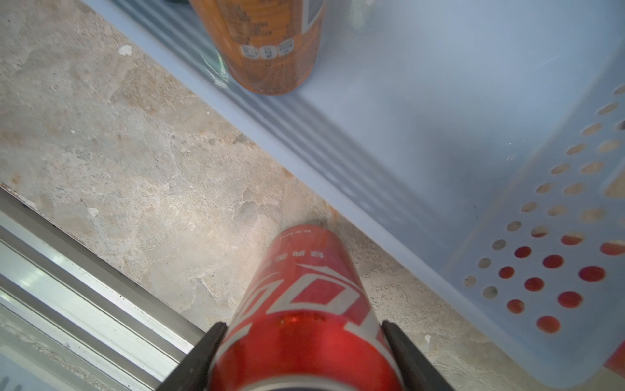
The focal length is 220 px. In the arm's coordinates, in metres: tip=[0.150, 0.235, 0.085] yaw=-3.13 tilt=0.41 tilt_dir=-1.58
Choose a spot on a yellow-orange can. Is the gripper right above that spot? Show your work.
Yellow-orange can: at (265, 34)
Going straight down, the gripper lands at: (303, 270)
Gap right in the picture ~ -0.018 m
Gap up in the picture ~ 0.117 m
Picture right, in the arm's axes = (cos(yaw), sin(yaw)) = (cos(-3.13), sin(-3.13)) = (-1.000, -0.012)
Picture up, in the arm's axes = (-sin(yaw), cos(yaw)) = (0.012, -1.000)
Move = gap right * picture right + gap up * picture up = -0.018 * (-1.000, -0.012) + 0.117 * (0.012, -1.000) = (0.019, -0.117) m
Goal = tip + move = (0.150, 0.235) + (0.019, -0.117) = (0.169, 0.118) m
Distance to move = sqrt(0.019**2 + (-0.117)**2) = 0.119 m
Lined up (within 0.02 m)? 0.119 >= 0.02, so no
